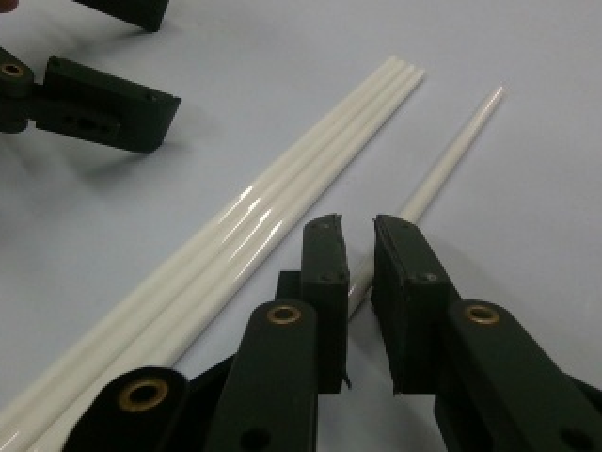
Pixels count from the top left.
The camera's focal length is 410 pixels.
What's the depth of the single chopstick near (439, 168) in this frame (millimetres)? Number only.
129
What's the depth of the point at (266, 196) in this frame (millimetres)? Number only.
134
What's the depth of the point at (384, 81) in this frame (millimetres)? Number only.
153
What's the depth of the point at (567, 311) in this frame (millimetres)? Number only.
99
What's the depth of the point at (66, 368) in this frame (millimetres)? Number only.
115
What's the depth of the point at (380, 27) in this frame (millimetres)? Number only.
173
